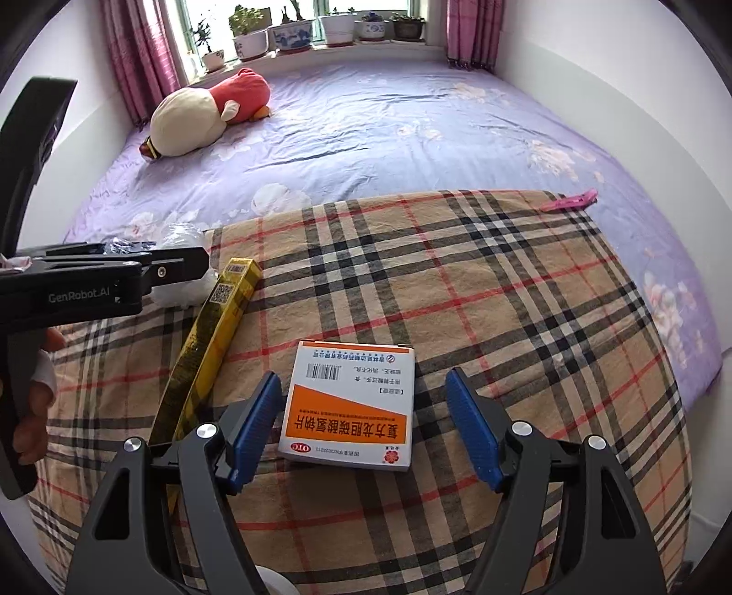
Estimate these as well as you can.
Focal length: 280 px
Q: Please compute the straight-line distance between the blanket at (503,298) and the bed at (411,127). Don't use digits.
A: Eight hundred twenty-seven millimetres.
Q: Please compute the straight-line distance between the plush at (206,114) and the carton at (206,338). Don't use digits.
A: Nine hundred ninety-three millimetres.
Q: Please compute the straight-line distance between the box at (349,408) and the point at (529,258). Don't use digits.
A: One hundred forty-four millimetres.
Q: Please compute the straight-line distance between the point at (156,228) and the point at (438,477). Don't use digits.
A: Seven hundred seventy millimetres.
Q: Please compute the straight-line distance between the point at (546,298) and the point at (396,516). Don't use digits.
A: One hundred forty-two millimetres.
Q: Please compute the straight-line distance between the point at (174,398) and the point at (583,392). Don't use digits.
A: Two hundred ten millimetres.
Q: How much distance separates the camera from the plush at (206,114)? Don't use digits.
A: Six hundred ninety-five millimetres.
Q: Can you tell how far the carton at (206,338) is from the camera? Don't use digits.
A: One hundred twenty-six millimetres.
